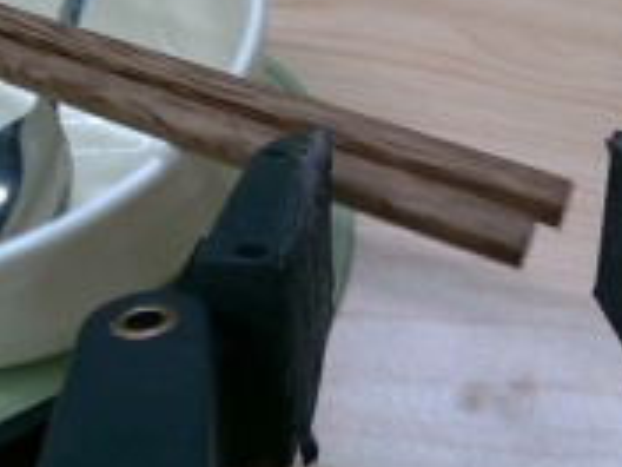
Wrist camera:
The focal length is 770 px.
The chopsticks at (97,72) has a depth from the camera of 4.7 in.
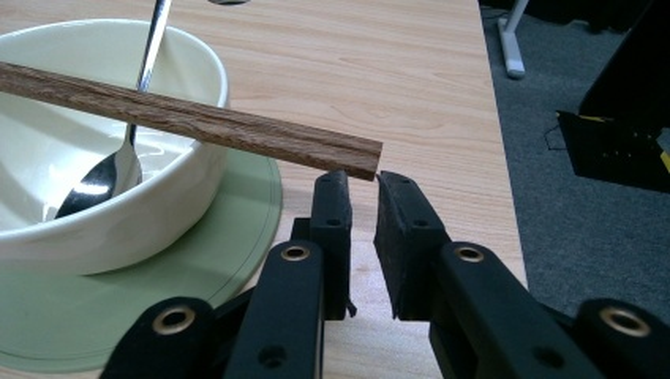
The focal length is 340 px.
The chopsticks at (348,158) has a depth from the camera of 3.9 in.
